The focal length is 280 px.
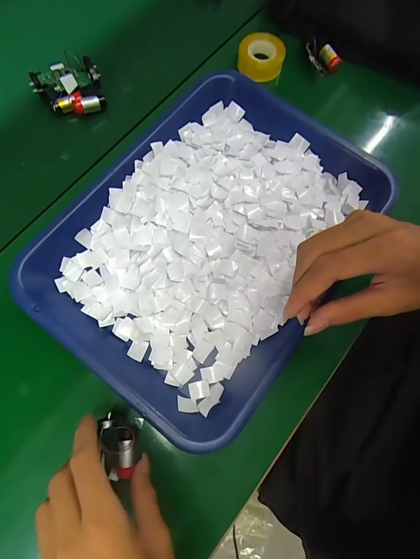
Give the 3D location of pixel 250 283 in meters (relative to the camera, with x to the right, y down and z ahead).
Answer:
(0.039, 0.003, 0.276)

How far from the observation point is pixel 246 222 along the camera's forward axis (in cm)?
28.0

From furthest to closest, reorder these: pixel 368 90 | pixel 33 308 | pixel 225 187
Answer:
pixel 368 90 → pixel 225 187 → pixel 33 308

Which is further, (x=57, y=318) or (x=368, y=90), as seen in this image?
(x=368, y=90)

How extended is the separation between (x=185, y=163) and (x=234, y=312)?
0.536ft

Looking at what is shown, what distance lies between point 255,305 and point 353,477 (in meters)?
0.208

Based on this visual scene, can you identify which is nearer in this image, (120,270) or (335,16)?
(120,270)

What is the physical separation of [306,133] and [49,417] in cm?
78.9

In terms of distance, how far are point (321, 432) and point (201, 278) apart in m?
0.223

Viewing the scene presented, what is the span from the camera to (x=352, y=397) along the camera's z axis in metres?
0.325

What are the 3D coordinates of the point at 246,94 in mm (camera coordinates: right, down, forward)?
(42, -211, 321)

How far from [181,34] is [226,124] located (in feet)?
1.067

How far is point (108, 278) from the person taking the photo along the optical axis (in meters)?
0.286

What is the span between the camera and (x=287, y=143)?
0.323 meters

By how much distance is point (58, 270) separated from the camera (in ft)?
0.929

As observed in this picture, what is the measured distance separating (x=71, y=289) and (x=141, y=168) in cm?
14.3

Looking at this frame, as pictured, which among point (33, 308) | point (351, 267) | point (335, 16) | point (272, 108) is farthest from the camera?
point (335, 16)

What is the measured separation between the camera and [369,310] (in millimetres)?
196

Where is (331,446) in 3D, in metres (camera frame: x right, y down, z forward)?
(0.134, 0.183, 0.312)

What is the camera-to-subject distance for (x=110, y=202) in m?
0.286

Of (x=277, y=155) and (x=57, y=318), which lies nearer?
(x=57, y=318)

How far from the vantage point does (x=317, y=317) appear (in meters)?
0.199

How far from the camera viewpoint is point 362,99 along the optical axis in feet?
1.509
